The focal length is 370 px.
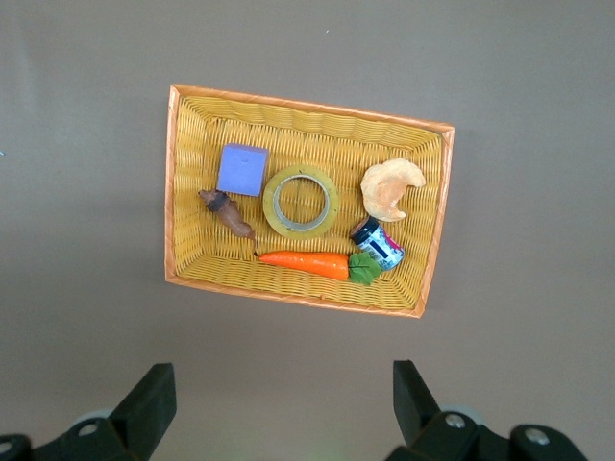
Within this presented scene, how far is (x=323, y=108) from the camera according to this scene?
49.9 centimetres

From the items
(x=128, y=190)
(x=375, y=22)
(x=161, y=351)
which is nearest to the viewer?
(x=375, y=22)

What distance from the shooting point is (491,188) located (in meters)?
0.585

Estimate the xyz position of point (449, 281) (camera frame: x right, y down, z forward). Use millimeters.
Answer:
(230, 82, 612)

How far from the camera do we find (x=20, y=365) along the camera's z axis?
639mm

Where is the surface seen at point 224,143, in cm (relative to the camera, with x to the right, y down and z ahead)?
(-13.0, -13.5, 56.5)

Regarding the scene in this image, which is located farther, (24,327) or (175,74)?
(24,327)

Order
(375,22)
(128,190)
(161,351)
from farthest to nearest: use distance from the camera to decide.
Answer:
1. (161,351)
2. (128,190)
3. (375,22)

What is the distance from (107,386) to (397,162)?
61.7cm

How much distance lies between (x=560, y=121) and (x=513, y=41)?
141 mm

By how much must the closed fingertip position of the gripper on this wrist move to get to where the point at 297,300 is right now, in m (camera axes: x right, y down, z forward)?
(-0.008, 0.042, 0.395)

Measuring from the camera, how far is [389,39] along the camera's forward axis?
0.550m

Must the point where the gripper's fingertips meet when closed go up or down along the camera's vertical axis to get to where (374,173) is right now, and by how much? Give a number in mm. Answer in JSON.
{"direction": "up", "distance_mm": 145}

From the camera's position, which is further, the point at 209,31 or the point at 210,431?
the point at 210,431

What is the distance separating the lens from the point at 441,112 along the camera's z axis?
567 mm

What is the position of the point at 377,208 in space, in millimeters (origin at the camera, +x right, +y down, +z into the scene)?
(100, -34, 555)

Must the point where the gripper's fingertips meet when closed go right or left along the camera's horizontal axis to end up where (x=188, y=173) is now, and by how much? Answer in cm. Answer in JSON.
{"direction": "left", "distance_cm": 16.8}

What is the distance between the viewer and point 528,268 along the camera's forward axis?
607mm

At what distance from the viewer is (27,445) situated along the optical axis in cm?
10.0

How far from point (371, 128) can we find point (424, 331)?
34.8 centimetres

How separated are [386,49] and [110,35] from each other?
415 mm

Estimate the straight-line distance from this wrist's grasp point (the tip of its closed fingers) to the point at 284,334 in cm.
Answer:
47.8

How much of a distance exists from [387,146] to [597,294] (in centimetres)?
43.2

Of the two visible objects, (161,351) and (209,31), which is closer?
(209,31)

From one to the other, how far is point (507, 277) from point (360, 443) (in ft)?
1.271

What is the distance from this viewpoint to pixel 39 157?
0.582 m

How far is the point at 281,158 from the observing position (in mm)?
574
